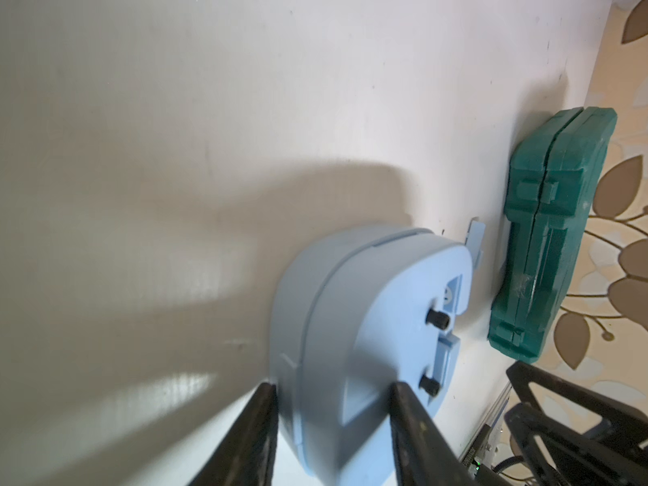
Q: Calculate the distance from point (276, 104) to point (429, 445). In cm, please.
A: 9.2
Q: What distance is point (220, 327) from the camera at, in cm?
A: 8.7
Q: For this image, is point (499, 207) less than 11 centimetres away from the camera?
A: No.
Q: Quick one: point (276, 104) or point (463, 329), which is farther out from the camera?
A: point (463, 329)
Q: distance camera point (501, 38)
In cm, please.
A: 16.9
Q: How far is point (429, 445) from where the picture was taken, in cm?
A: 6.4
Q: Give me the range from the camera to point (548, 139). In cm, please.
A: 22.7
